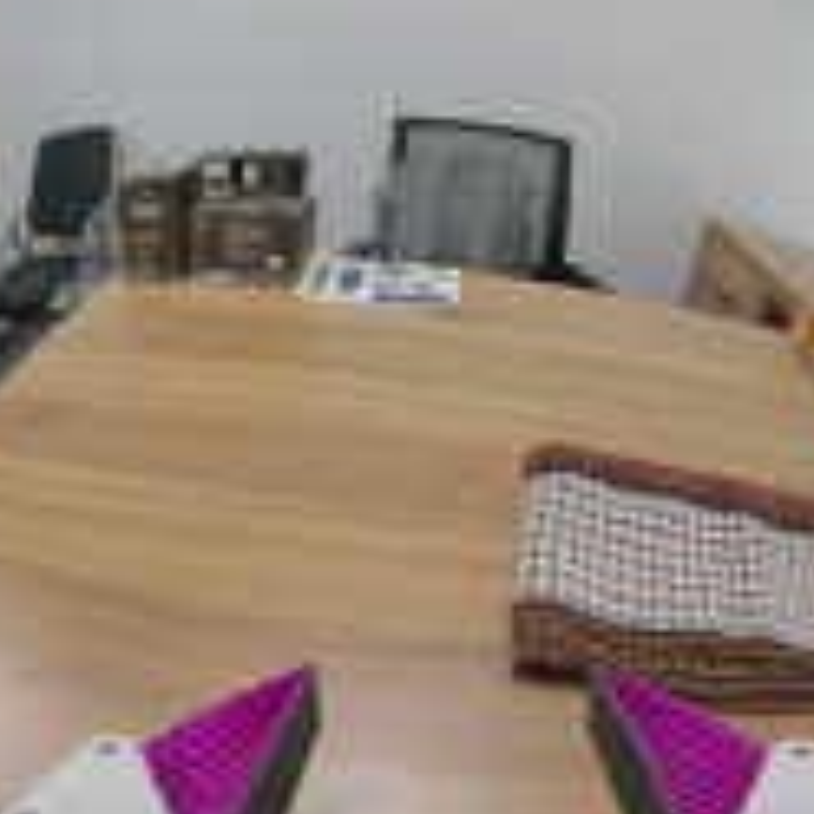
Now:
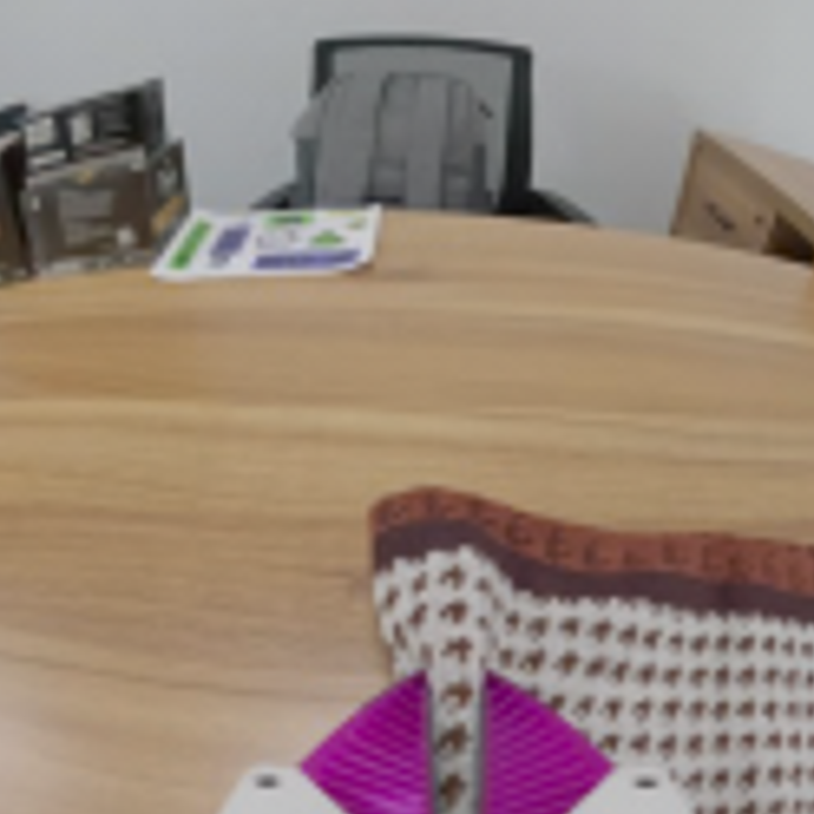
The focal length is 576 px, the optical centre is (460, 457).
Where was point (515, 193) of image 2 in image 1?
[552, 265]
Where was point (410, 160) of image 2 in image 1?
[469, 231]
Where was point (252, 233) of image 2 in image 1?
[367, 274]
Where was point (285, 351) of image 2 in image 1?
[407, 354]
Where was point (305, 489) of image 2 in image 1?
[432, 429]
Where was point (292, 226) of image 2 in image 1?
[395, 274]
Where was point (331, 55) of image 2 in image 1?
[407, 133]
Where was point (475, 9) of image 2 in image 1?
[525, 97]
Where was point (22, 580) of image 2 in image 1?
[232, 464]
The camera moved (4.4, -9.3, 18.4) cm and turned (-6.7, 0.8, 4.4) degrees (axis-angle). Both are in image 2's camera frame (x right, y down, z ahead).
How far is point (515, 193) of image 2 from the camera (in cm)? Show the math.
Match in image 1: (552, 265)
Lens distortion: too large to triangulate
Depth ≈ 98.9 cm
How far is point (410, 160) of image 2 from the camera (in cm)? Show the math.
Match in image 1: (469, 231)
Lens distortion: too large to triangulate
Depth ≈ 82.3 cm
